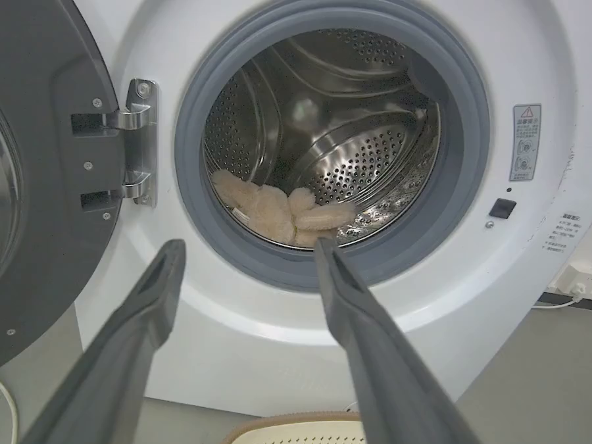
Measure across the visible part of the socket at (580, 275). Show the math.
Physical size ≈ 11.4 cm
Endpoints: (568, 293), (589, 264)
Apparent size = √((589 − 568)² + (293 − 264)²) = 36 px
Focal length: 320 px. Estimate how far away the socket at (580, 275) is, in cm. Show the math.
Distance from the camera = focal length × physical size ÷ apparent size = 320 × 11.4 ÷ 36 = 101.3 cm
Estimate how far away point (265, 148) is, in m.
0.733
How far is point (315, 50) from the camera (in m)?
0.637
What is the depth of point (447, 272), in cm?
40.5
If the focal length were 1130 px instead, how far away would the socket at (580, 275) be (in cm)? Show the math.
Distance from the camera = focal length × physical size ÷ apparent size = 1130 × 11.4 ÷ 36 = 357.8 cm
